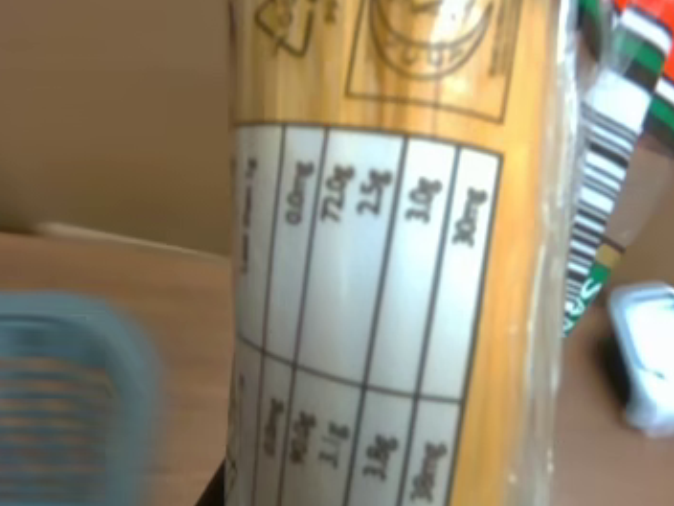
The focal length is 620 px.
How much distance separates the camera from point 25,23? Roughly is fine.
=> Looks like 0.57 metres.
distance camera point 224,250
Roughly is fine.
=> 0.77 metres or so.
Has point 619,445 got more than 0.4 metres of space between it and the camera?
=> yes
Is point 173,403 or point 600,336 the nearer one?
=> That's point 173,403.
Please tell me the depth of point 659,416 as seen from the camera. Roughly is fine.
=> I'd say 0.61 metres.
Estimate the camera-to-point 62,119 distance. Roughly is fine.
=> 0.65 metres, roughly.
